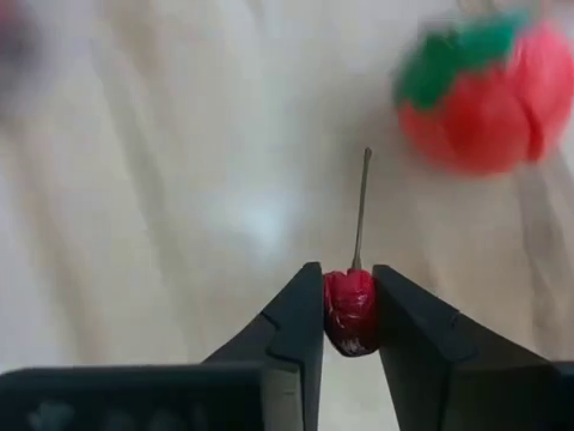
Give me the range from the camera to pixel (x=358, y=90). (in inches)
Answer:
5.0 inches
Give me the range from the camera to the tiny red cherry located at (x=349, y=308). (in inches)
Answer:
3.6 inches
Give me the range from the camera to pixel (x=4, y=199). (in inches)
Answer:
5.7 inches
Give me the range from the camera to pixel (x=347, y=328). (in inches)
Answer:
3.6 inches
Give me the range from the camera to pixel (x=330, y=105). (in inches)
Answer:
5.1 inches
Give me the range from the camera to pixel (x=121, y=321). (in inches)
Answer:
5.5 inches
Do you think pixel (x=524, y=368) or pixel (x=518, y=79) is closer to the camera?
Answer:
pixel (x=524, y=368)
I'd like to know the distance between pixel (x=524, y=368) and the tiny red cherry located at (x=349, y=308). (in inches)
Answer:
2.1 inches
